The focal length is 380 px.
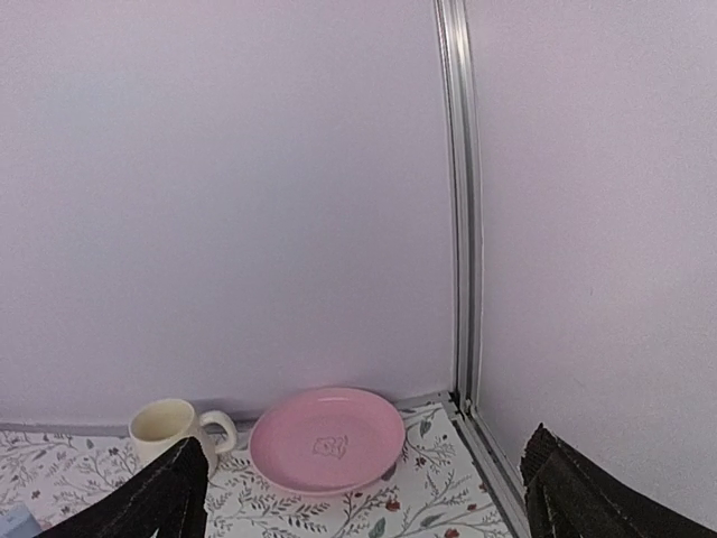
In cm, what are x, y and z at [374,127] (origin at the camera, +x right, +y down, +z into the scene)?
(1.8, -17.0, 44.6)

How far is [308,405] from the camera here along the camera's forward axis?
51.8 cm

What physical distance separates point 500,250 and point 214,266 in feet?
1.164

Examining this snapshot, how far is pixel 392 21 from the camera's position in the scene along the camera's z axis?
0.408 meters

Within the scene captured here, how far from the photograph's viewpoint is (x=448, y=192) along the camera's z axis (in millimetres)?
483

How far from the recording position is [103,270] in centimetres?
44.7

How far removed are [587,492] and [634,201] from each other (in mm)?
221

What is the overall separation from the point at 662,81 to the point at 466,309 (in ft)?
1.289

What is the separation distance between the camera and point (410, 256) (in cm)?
50.1

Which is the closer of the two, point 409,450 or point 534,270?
point 534,270

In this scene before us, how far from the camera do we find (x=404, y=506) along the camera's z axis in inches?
13.95

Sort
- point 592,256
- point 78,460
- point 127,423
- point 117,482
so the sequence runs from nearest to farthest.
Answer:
point 592,256
point 117,482
point 78,460
point 127,423

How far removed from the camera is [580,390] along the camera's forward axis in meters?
0.287

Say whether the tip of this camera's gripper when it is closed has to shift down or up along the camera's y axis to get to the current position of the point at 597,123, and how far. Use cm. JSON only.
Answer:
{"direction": "up", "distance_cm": 15.7}

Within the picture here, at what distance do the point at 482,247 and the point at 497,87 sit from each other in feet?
0.663

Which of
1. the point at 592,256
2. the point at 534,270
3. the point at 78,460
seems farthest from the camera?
the point at 78,460

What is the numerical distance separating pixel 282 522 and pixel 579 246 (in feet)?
1.312

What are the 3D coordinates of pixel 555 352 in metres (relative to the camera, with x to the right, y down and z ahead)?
(0.188, 0.083, 0.330)

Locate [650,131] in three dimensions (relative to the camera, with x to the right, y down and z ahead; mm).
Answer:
(182, -85, 182)

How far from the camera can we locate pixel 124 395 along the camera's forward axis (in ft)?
1.652

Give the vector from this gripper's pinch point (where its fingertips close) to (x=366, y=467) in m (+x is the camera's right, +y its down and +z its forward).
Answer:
(0.006, 0.184, 0.313)

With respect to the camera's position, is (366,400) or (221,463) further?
(366,400)

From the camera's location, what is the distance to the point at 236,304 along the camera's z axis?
1.600ft

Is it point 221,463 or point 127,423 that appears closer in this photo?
point 221,463

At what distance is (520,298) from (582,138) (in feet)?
0.645

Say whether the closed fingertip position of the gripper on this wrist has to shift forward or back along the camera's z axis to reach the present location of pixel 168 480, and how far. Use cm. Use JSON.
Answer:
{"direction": "back", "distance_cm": 1.9}

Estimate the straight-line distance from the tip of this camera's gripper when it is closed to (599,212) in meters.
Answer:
0.255
